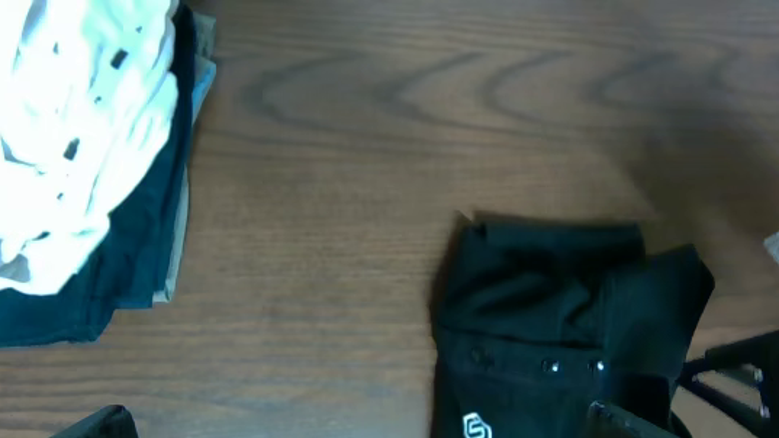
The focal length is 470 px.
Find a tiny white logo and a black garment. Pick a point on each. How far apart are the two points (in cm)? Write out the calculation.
Tiny white logo: pixel (476, 428), depth ≈ 35.3 cm
Black garment: pixel (566, 318), depth ≈ 35.0 cm
Gap across the image ≈ 10.6 cm
Depth gap = 35.3 - 35.0 = 0.3 cm
Straight-line distance = √(gap across the image² + depth gap²) = √(10.6² + 0.3²) = 10.6 cm
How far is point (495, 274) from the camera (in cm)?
37.0
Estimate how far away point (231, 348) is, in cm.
35.8
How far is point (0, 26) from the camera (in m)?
0.236
